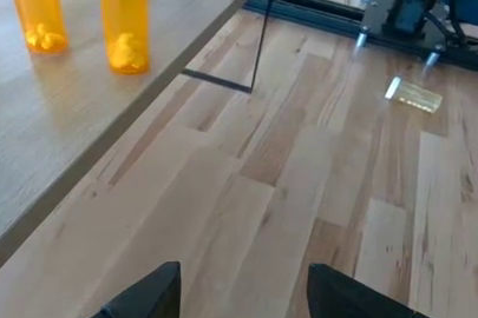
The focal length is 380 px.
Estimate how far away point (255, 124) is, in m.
0.436
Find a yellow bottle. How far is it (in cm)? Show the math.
Position in the image: (44, 30)
Edges: (23, 29), (62, 21)
Size in the image = √((62 - 23)² + (29 - 21)²) = 40 px
Actual size ≈ 2.2 cm
Depth = focal length × actual size / size in the image = 380 × 2.2 / 40 = 20.9 cm
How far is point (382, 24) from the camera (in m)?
0.589
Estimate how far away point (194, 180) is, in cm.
36.8
